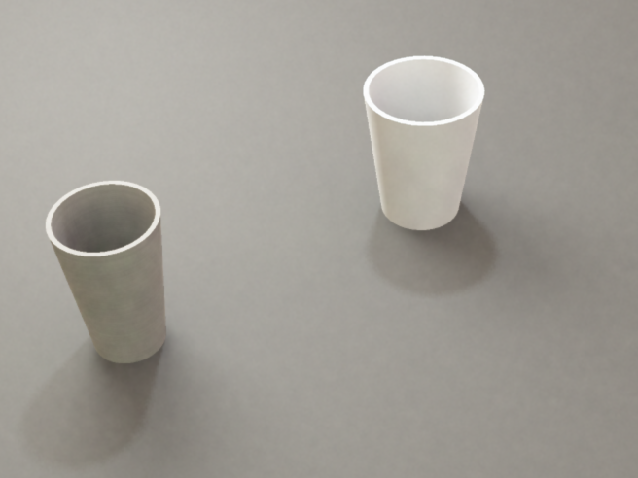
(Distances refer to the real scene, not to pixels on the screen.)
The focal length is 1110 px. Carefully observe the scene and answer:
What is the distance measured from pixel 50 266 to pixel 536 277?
345 mm

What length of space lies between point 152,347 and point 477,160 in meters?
0.303

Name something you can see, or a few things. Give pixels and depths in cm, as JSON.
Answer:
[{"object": "cup", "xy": [116, 277], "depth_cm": 65.9}]

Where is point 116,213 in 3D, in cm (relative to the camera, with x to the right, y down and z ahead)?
(-12.9, -1.6, 70.5)

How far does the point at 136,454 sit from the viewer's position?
0.667 m

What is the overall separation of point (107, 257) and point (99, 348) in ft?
0.318

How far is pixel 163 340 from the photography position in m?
0.733

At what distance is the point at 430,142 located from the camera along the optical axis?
0.740 meters

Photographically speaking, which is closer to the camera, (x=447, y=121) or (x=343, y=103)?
(x=447, y=121)

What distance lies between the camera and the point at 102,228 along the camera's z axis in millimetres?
710

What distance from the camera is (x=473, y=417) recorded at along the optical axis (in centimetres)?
67.8

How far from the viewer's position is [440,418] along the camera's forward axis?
0.679 metres

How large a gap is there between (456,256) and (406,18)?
0.321 m

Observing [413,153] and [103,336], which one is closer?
[103,336]

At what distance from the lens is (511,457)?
0.656 metres

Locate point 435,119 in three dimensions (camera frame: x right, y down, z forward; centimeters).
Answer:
(8.5, -8.7, 81.2)

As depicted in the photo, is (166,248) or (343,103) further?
(343,103)

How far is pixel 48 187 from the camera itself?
2.820 feet
